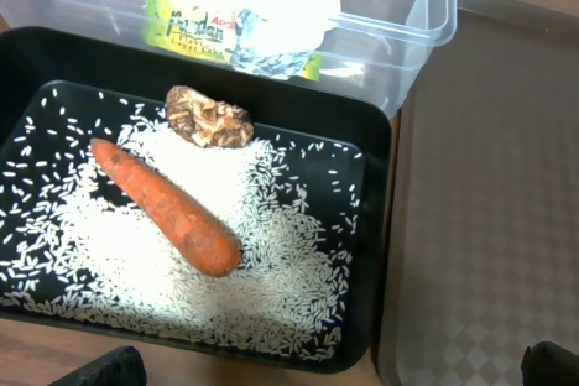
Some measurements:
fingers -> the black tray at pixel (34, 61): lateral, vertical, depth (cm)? 21.2 cm to the left; 5.2 cm up; 23.0 cm forward.
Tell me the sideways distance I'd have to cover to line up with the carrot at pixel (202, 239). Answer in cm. 7.8 cm to the left.
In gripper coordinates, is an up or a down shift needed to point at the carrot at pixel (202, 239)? Down.
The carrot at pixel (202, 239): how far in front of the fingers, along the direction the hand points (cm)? Roughly 13.6 cm.
